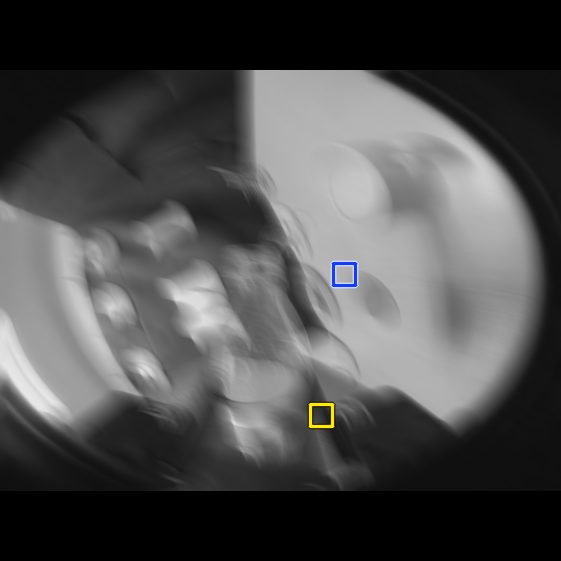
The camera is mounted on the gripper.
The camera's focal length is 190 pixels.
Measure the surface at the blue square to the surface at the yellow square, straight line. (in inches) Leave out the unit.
14.7
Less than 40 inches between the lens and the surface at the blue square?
yes
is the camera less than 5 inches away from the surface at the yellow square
yes
